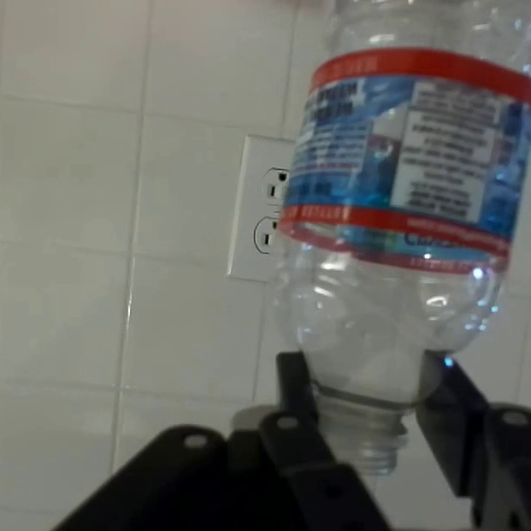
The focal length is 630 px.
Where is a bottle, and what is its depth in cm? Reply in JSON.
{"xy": [428, 84], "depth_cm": 13.3}
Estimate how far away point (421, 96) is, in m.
0.13
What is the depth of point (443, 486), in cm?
52.7
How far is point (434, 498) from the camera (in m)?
0.53
